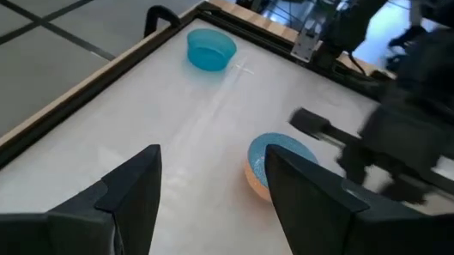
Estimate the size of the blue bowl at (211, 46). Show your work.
Actual size: about 11.2 cm
Edges: (188, 49), (236, 49)
Apparent size = 236 - 188 = 48 px
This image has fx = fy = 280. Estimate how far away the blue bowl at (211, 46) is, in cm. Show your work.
Depth = focal length * actual size / apparent size = 280 * 11.2 / 48 = 65.3 cm
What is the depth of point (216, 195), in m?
0.43
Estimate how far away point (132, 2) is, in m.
2.40
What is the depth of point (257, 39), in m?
0.79
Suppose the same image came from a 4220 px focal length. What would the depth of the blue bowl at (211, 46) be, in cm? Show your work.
Depth = focal length * actual size / apparent size = 4220 * 11.2 / 48 = 984.7 cm
